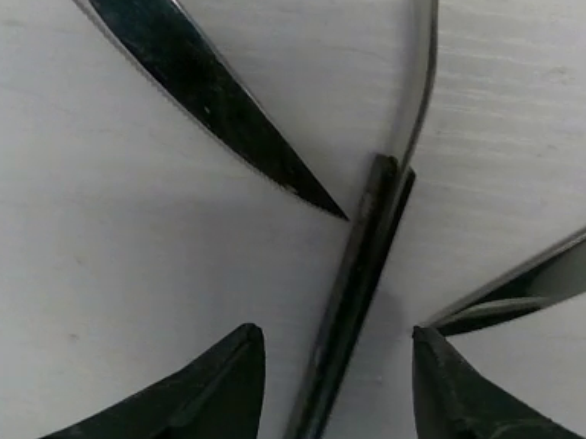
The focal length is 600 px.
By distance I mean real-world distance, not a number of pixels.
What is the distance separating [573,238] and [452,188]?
0.118ft

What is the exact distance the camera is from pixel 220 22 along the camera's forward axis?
0.137m

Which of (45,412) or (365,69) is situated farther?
(45,412)

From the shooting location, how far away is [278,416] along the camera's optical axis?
0.589 ft

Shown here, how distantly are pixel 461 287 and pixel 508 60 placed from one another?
59 millimetres

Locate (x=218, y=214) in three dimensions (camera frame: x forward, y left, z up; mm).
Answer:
(155, 18, 1)

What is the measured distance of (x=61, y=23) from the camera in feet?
0.459

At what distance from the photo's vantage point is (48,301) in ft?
0.552

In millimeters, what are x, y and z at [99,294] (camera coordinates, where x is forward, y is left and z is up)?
(166, 52, -21)

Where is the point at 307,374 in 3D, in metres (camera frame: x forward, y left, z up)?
(0.172, -0.004, -0.045)

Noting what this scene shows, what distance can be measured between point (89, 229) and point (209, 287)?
0.110 feet

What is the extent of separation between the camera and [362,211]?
0.491 ft

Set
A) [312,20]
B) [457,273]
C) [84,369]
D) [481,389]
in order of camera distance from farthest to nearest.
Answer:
[84,369], [457,273], [312,20], [481,389]

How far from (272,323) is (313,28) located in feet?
0.256

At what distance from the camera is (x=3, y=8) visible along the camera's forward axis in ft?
0.457

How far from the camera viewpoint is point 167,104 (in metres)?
0.145

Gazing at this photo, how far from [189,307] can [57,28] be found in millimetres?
74

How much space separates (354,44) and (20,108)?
0.258 feet

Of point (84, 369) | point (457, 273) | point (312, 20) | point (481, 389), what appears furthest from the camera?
point (84, 369)

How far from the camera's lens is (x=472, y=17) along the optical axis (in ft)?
0.434

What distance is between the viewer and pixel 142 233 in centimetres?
15.8

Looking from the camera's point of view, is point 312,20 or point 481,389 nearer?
point 481,389

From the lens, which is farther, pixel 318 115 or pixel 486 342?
pixel 486 342
